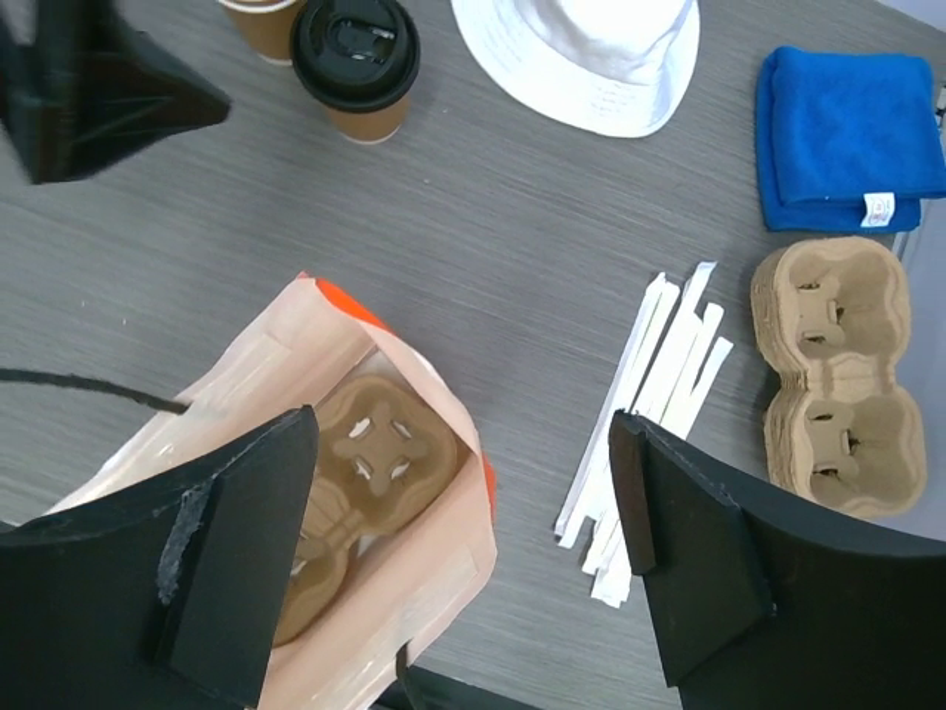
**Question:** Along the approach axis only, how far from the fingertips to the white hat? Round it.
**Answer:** Around 39 centimeters

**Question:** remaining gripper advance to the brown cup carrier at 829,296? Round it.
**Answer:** Around 26 centimeters

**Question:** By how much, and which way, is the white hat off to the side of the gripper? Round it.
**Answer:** Right: 10 centimeters

